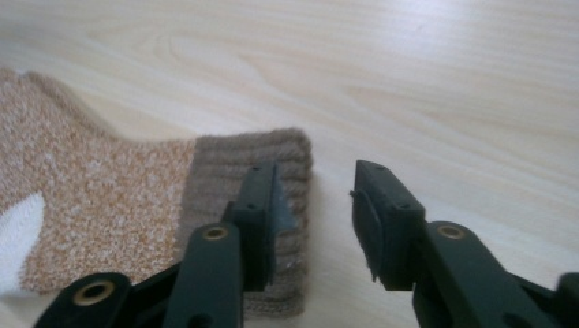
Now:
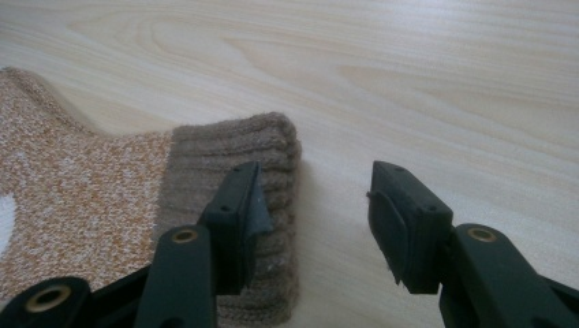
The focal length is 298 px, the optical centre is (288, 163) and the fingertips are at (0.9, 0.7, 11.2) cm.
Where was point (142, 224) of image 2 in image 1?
[166, 225]
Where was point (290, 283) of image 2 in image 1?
[305, 279]
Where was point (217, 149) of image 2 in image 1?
[240, 159]
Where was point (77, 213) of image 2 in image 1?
[103, 213]
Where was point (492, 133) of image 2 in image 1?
[482, 152]
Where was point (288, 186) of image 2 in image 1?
[304, 193]
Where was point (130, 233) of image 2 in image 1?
[155, 232]
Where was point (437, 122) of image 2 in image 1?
[434, 141]
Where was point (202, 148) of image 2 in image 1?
[225, 157]
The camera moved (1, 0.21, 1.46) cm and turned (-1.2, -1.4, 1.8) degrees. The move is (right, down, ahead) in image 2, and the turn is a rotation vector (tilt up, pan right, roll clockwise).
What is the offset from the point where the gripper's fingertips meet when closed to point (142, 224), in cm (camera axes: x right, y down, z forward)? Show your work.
In image 1: (166, 225)
Lens distortion: small
Without the rotation = (166, 225) rotated by (1.2, 1.4, -1.8) degrees = (177, 222)
Disparity in x = 177 - 142 = 35 px
Pixels from centre = 177 - 288 = -111 px
Depth = (focal length * move right - pixels from centre * move ahead) / disparity = (298 * 1 - (-111) * 1.46) / 35 = (298 - (-162.06)) / 35 = 460.06 / 35 = 13.1 cm
Right of the camera = (x - centre x) * depth / focal length = (142 - 288) * 13.1 / 298 = -6.4 cm
Down from the camera = (y - centre y) * depth / focal length = (224 - 163) * 13.1 / 298 = 2.7 cm
Offset = (right, down, depth) - fingertips = (-6.4, 2.7, 13.1) - (0.9, 0.7, 11.2) = (-7.3, 2.0, 1.9) cm
Is that point where the fingertips would close? no
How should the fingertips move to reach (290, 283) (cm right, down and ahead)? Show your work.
In image 1: (305, 279)
Lens distortion: small
Without the rotation = (305, 279) rotated by (1.2, 1.4, -1.8) degrees = (316, 271)
Disparity in x = 316 - 290 = 26 px
Pixels from centre = 316 - 288 = 28 px
Depth = (focal length * move right - pixels from centre * move ahead) / disparity = (298 * 1 - 28 * 1.46) / 26 = (298 - 40.88) / 26 = 257.12 / 26 = 9.9 cm
Right of the camera = (x - centre x) * depth / focal length = (290 - 288) * 9.9 / 298 = 0.1 cm
Down from the camera = (y - centre y) * depth / focal length = (283 - 163) * 9.9 / 298 = 4.0 cm
Offset = (right, down, depth) - fingertips = (0.1, 4.0, 9.9) - (0.9, 0.7, 11.2) = (-0.8, 3.3, -1.3) cm
Is that point where the fingertips would close? no
